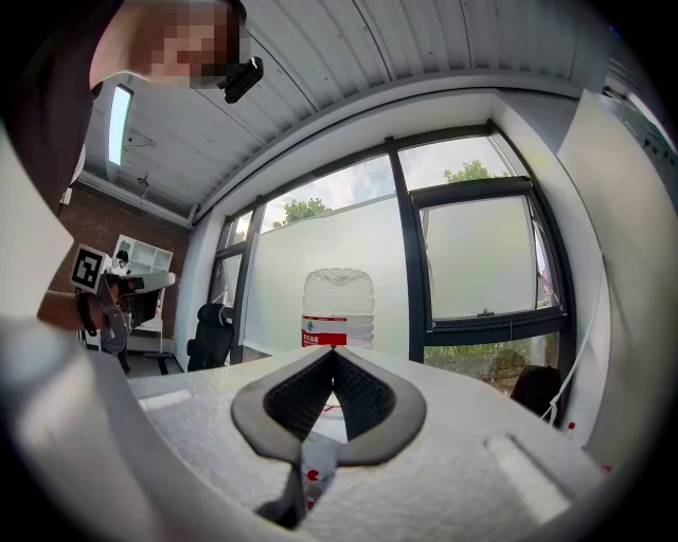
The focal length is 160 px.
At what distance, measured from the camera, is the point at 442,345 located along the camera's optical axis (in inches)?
26.56

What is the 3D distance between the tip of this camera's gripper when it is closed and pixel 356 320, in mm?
346

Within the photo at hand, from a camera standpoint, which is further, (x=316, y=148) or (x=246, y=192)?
(x=246, y=192)

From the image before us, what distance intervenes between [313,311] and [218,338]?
1018 mm

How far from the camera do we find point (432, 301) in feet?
2.628

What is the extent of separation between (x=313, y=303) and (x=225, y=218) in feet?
8.868

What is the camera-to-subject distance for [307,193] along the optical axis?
5.142ft

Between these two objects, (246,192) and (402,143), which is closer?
(402,143)

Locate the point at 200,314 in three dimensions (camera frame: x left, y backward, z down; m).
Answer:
(1.101, -1.037, 0.391)

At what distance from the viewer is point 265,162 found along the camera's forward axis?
1488 mm

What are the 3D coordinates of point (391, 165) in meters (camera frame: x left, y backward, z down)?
(-0.403, -1.040, -0.749)

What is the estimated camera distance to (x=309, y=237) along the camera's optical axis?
135.7 cm

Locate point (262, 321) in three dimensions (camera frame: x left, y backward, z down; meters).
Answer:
(0.715, -1.408, 0.524)

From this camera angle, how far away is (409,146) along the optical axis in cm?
108.4

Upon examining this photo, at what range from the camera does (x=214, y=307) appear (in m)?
1.044

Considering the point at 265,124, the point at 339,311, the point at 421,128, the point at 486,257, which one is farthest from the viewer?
the point at 265,124

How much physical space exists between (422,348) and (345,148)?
1631 millimetres

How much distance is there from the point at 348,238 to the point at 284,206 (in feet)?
3.179

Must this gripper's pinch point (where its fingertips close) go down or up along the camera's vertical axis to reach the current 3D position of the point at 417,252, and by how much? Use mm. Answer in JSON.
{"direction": "up", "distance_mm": 131}

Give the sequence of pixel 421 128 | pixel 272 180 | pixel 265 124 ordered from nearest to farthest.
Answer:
1. pixel 421 128
2. pixel 265 124
3. pixel 272 180

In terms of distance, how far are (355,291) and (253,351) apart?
58.84 inches

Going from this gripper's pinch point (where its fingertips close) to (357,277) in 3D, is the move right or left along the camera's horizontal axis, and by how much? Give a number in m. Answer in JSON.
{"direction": "right", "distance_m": 0.069}

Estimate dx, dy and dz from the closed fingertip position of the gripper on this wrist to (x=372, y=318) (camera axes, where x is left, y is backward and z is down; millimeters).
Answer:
(-117, -372, 107)

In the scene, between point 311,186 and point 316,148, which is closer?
point 316,148

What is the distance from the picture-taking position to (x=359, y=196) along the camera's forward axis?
123.5cm

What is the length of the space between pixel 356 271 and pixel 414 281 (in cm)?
47.8

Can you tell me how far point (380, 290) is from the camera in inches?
37.88
